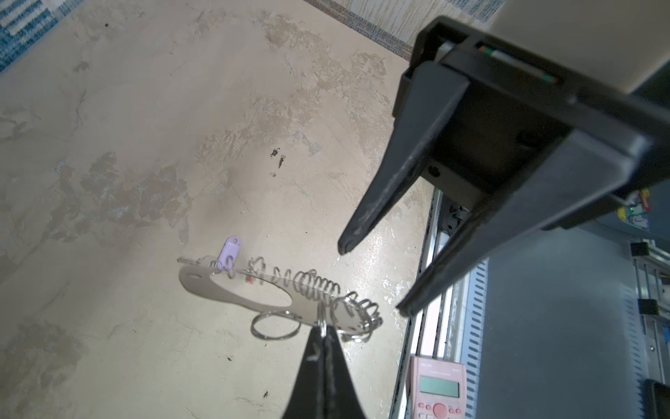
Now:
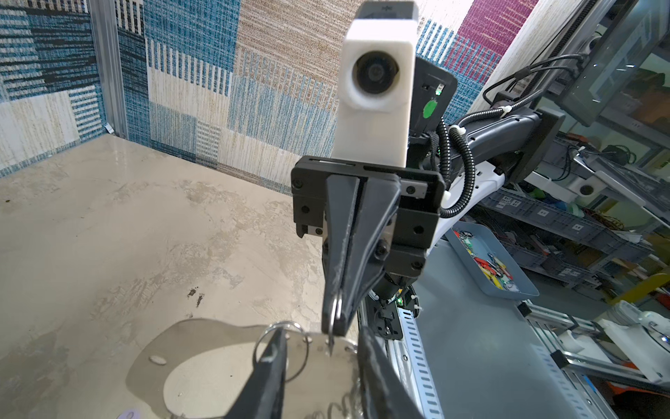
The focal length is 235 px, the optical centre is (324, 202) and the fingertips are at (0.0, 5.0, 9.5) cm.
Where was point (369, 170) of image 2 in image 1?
[588, 103]
